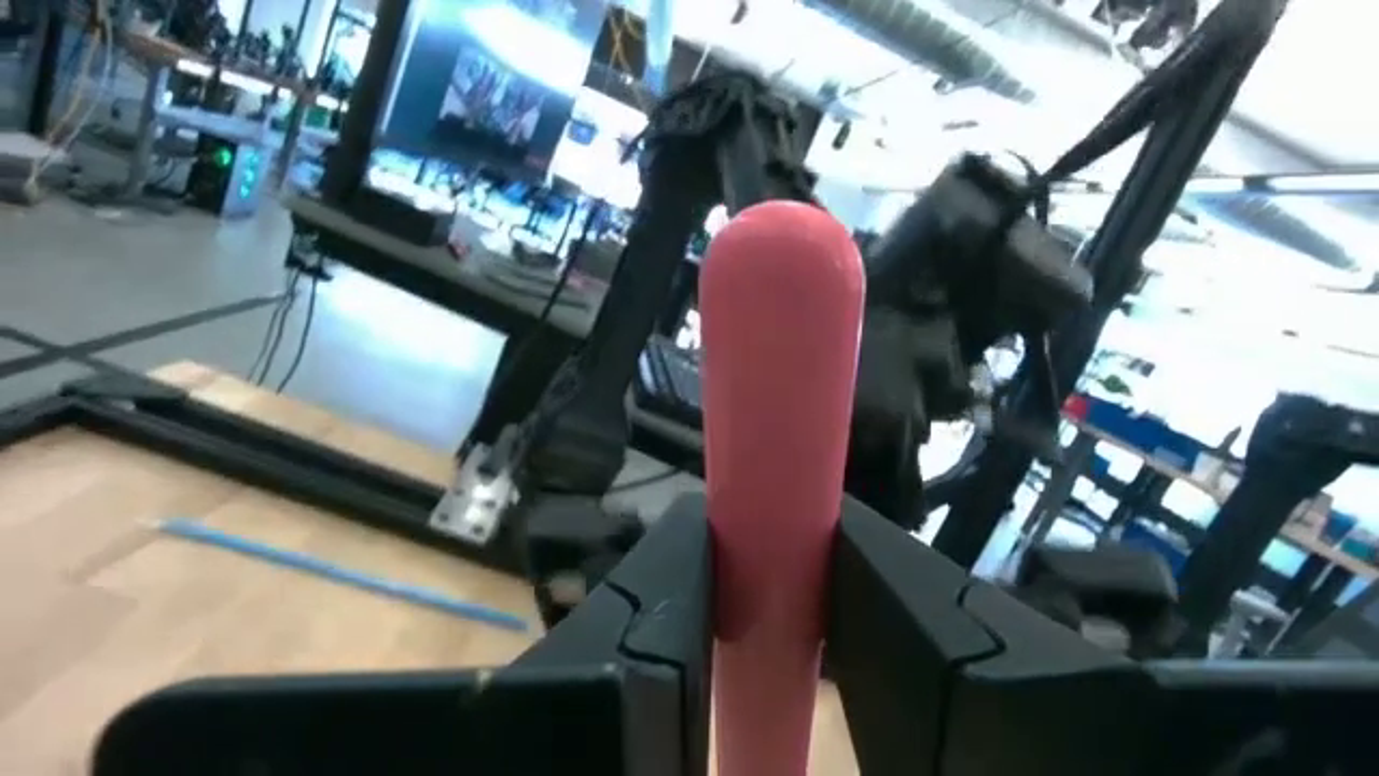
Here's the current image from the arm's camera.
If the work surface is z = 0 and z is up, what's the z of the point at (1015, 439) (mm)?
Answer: Its height is 266 millimetres.
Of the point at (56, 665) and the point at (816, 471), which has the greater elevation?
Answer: The point at (816, 471) is higher.
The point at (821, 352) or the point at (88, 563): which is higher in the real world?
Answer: The point at (821, 352) is higher.
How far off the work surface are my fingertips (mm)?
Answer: The drop is 299 millimetres.
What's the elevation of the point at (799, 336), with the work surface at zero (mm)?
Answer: Its height is 330 millimetres.
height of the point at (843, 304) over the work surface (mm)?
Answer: Its height is 335 millimetres.
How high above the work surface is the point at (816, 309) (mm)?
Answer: Its height is 334 millimetres.
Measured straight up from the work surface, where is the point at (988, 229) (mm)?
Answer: It's 368 millimetres up.
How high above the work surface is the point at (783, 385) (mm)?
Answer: It's 325 millimetres up.
